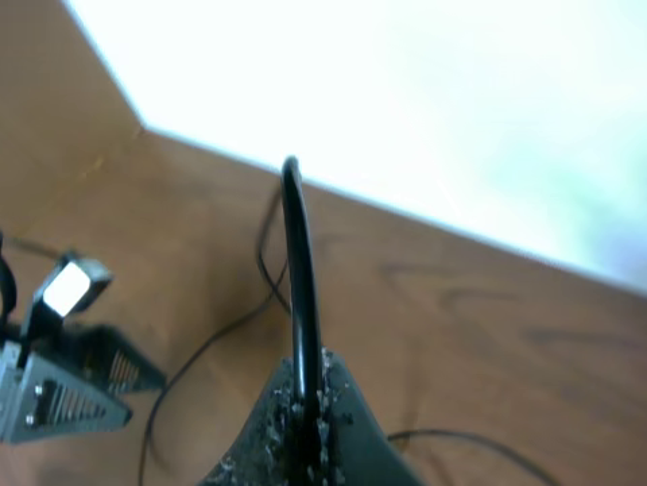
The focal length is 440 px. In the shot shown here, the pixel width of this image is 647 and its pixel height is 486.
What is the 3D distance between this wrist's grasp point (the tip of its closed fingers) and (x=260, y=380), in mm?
488

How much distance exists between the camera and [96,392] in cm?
30.6

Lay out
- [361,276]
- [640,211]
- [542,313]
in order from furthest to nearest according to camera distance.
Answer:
[361,276] → [542,313] → [640,211]

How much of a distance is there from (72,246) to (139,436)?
439 millimetres

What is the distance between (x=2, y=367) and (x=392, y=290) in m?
0.438

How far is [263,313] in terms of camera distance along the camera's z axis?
0.617 meters

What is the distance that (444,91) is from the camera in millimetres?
466

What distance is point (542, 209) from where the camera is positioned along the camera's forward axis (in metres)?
0.507

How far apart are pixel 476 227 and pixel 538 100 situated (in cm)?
21.2

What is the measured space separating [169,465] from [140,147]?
2.313 ft

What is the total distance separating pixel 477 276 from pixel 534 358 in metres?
0.121

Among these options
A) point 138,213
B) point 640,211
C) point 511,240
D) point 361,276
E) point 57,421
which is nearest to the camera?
point 57,421

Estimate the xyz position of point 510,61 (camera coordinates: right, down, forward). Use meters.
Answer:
(0.168, -0.164, 0.403)

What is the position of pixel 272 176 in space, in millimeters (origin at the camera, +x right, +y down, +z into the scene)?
(-93, -122, 799)

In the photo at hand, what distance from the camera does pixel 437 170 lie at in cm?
55.9

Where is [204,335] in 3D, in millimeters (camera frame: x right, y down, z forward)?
(-171, 132, 617)

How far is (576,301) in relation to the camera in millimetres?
527

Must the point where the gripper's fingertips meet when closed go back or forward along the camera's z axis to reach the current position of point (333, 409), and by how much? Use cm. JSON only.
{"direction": "back", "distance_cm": 2.5}

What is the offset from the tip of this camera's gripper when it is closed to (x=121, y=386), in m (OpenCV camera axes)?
(-0.184, 0.101, 0.306)

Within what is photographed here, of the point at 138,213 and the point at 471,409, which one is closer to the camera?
the point at 471,409

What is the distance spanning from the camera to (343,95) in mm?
558

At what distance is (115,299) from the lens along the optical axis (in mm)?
701

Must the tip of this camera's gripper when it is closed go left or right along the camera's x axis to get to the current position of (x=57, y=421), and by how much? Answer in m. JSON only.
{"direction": "left", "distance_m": 0.187}

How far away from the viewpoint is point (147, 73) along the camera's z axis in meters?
0.825

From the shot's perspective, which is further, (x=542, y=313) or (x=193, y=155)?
(x=193, y=155)

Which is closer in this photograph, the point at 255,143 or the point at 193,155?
the point at 255,143

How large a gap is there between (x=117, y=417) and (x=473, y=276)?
1.460ft
